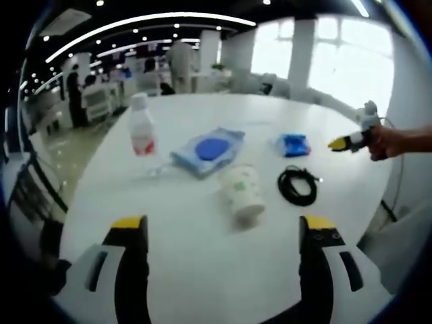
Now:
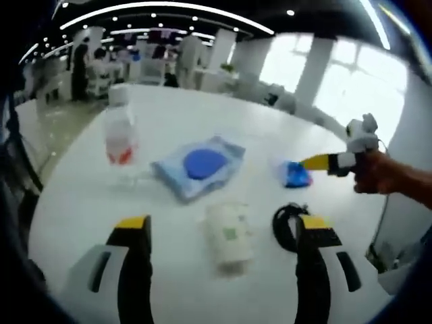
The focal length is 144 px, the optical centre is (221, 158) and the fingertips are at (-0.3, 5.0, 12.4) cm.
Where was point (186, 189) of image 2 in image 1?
[200, 168]
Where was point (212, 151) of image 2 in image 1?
[218, 139]
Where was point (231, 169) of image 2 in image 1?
[234, 149]
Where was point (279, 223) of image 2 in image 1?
[283, 184]
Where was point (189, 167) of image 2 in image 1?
[200, 152]
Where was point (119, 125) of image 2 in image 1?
[140, 125]
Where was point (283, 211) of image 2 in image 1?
[285, 175]
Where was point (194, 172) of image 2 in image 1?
[205, 155]
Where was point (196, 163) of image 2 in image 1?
[205, 149]
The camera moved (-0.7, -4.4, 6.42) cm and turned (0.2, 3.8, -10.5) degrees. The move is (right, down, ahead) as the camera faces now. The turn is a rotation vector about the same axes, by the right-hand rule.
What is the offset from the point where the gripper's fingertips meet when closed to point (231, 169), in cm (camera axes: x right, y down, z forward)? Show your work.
In image 1: (234, 149)
Lens distortion: small
Corrected for the turn = (234, 149) rotated by (-0.2, -3.8, 10.5) degrees = (226, 151)
Parallax in y = 151 - 169 = -18 px
Pixels from centre = 151 - 158 = -7 px
Depth = (focal length * move down - pixels from centre * move ahead) / parallax = (144 * (-4.4) - (-7) * 6.42) / (-18) = (-633.6 - (-44.94)) / (-18) = -588.66 / (-18) = 32.7 cm
Right of the camera: about 2.1 cm
Down from the camera: about 2.5 cm
Offset = (right, down, depth) - fingertips = (2.1, 2.5, 32.7) - (-0.3, 5.0, 12.4) = (2.4, -2.5, 20.3) cm
If I closed now, would that point be between the fingertips? no
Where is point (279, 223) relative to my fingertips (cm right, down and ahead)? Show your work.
In image 1: (283, 184)
Lens distortion: too large to triangulate
Estimated depth: about 23.9 cm
Right of the camera: about 11.0 cm
Down from the camera: about 12.4 cm
Offset = (right, down, depth) - fingertips = (11.0, 12.4, 23.9) - (-0.3, 5.0, 12.4) = (11.3, 7.4, 11.5) cm
If I closed now, would that point be between the fingertips? no
